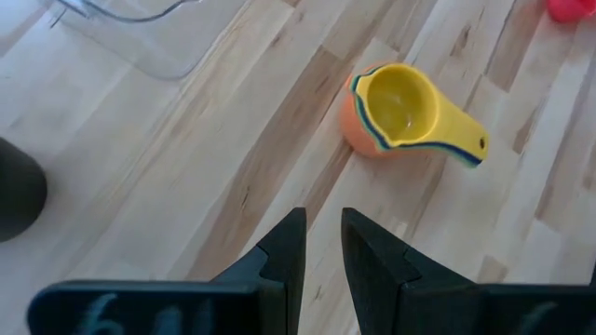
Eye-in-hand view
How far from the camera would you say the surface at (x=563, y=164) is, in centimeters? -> Its depth is about 36.5 centimeters.
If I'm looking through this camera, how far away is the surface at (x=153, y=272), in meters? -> 0.257 meters from the camera.
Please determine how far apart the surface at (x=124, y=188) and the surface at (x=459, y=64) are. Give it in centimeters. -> roughly 38.5 centimeters
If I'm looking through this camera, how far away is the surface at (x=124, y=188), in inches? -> 10.3 inches.
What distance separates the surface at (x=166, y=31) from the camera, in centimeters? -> It's 29.3 centimeters away.
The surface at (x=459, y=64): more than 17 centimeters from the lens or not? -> yes
